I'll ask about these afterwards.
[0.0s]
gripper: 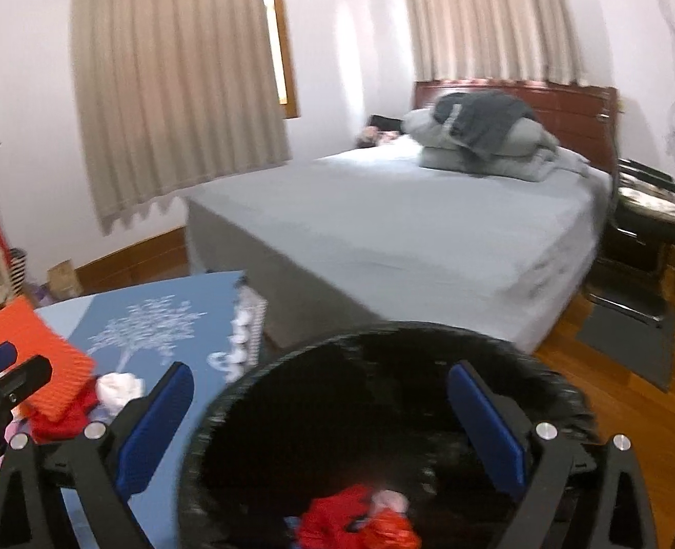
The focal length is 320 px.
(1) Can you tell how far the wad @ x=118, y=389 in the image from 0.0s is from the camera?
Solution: 24.8 centimeters
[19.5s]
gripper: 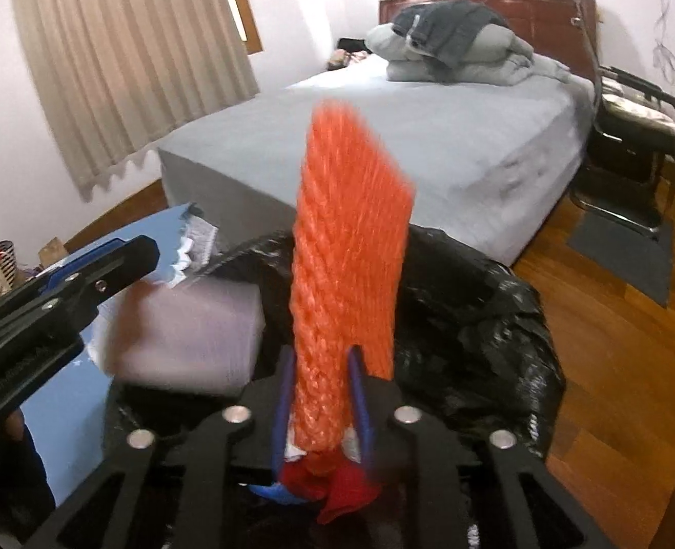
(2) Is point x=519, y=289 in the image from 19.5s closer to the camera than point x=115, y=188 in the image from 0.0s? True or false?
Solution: true
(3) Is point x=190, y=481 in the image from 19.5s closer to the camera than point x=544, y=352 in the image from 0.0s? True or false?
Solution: true
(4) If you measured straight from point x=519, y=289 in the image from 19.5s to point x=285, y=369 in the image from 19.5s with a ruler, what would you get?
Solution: 16.7 centimeters
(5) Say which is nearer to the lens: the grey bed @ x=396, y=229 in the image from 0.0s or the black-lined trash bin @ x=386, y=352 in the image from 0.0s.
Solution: the black-lined trash bin
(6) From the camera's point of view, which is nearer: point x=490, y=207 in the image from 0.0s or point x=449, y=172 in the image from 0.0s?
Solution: point x=490, y=207 in the image from 0.0s
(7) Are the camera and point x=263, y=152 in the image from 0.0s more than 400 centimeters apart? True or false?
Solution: false
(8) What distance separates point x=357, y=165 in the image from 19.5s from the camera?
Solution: 12.2 centimeters
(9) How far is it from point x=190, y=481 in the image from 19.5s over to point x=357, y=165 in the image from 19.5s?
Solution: 12.0 centimeters
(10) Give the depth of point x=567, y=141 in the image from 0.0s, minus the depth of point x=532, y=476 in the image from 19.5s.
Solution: 146.1 centimeters
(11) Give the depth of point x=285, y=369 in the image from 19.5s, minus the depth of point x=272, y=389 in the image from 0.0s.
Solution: -19.0 centimeters
